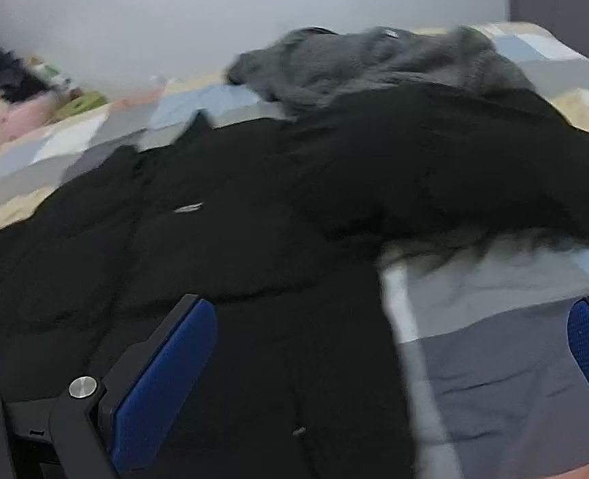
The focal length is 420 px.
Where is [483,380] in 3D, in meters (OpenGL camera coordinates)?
(0.143, -0.116, -0.295)

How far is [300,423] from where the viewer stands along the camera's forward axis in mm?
268

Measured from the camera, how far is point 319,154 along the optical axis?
0.41 meters

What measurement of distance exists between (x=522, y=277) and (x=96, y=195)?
55.3cm

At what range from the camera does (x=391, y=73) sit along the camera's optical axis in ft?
1.75

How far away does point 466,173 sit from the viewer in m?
0.34

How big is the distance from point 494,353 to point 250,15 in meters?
1.79

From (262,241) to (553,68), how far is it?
65.0 cm

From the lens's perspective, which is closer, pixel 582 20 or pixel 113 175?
pixel 113 175

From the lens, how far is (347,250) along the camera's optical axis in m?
0.39

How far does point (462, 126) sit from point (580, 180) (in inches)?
5.13

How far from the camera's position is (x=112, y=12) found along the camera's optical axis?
162.5cm

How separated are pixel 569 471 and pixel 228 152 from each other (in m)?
0.48

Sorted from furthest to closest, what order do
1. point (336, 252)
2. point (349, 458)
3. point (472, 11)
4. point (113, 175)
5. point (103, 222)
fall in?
point (472, 11) > point (113, 175) > point (103, 222) > point (336, 252) > point (349, 458)

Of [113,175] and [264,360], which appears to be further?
[113,175]

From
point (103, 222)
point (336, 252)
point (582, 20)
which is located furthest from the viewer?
point (582, 20)

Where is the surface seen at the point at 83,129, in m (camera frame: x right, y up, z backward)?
(-0.550, 0.249, -0.944)

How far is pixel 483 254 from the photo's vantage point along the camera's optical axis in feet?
1.28

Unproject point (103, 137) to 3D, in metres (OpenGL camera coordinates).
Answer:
(-0.447, 0.210, -0.872)

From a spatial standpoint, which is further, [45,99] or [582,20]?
[45,99]

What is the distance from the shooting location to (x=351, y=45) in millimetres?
645

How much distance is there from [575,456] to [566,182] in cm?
25.0

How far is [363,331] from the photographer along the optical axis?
1.049 ft
